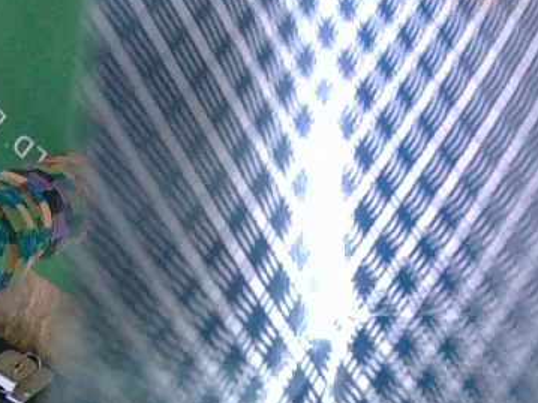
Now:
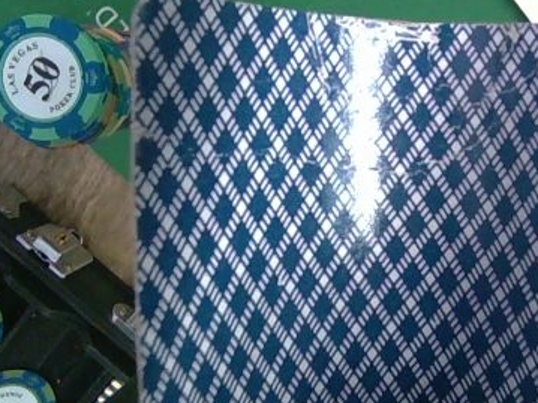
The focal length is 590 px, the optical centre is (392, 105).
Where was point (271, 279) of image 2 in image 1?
moved
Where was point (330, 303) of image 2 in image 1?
moved
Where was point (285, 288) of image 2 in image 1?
moved
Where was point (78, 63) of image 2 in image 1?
out of view
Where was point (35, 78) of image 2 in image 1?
out of view
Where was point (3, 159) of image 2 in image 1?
out of view
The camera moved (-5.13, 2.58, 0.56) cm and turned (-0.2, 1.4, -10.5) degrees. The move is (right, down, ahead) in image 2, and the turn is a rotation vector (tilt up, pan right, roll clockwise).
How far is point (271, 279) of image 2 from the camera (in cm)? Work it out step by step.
In image 1: it moved, so can't triangulate
Depth by eye ≈ 6.0 cm
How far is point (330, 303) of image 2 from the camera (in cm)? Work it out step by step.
In image 1: it moved, so can't triangulate
Depth by eye ≈ 6.2 cm
